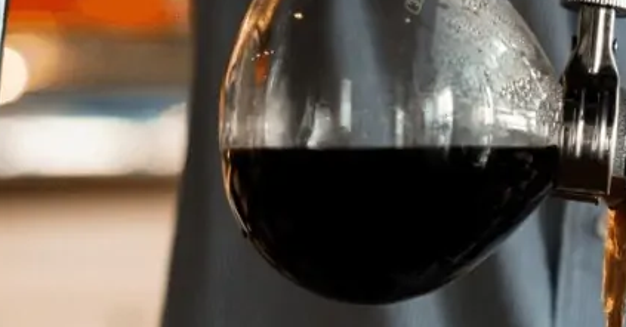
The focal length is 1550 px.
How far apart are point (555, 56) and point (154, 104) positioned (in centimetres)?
222

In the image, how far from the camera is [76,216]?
2.74 metres

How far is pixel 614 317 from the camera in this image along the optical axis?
645 mm

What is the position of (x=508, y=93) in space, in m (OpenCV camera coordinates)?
(0.07, -0.03, 0.56)

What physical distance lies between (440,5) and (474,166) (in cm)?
6

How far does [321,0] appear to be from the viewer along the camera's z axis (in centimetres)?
57

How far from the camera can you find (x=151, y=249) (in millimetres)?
2786

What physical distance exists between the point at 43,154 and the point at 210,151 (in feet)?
6.65

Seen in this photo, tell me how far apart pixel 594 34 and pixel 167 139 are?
2419mm

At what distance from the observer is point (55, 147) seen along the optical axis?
2877 mm

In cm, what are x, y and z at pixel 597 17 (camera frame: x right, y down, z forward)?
(11, -5, 57)

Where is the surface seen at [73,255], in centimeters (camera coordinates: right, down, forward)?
(-41, 16, 274)

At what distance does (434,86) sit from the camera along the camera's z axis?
1.81 ft

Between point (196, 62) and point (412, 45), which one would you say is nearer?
point (412, 45)

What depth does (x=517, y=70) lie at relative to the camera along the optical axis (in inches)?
22.4

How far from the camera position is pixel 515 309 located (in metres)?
0.82

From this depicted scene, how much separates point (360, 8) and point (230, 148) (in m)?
0.07

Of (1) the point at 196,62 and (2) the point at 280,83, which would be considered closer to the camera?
(2) the point at 280,83

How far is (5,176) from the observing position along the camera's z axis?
2799 millimetres

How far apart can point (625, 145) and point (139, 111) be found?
96.3 inches
